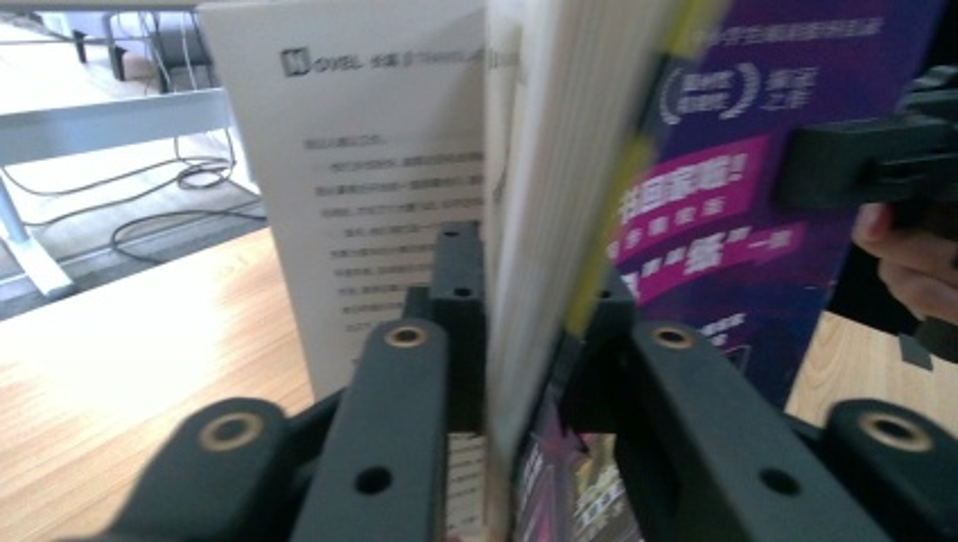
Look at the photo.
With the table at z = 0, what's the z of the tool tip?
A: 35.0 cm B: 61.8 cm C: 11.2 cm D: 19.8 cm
D
